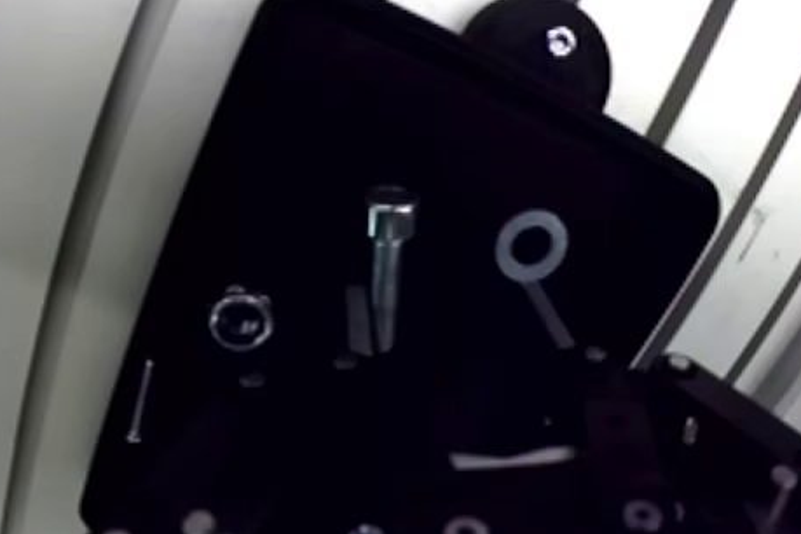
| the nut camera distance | 19.0 cm |
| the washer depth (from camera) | 19.3 cm |
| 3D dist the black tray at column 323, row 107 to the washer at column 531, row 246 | 7.6 cm |
